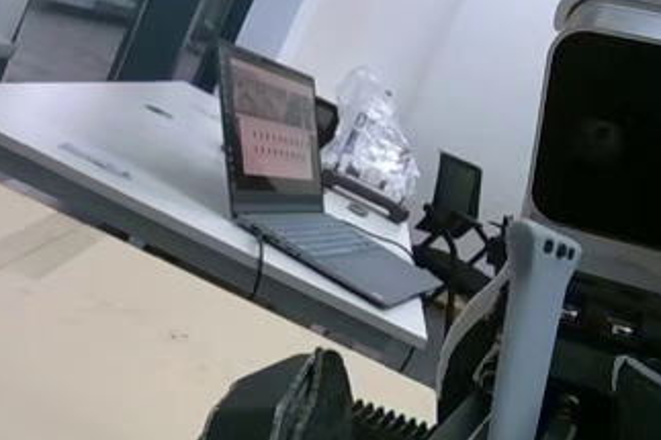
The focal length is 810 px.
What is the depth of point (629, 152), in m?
0.140
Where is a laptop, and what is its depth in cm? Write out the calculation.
Pixel: (269, 115)
Endpoints: (219, 65), (367, 299)
Span in the image = sqrt((367 - 219)^2 + (299 - 65)^2) = 277 px
Physical span ≈ 37.0 cm
Depth = focal length * physical span / span in the image = 810 * 37.0 / 277 = 108.2 cm
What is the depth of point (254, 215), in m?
1.071
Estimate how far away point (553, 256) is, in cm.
9.7
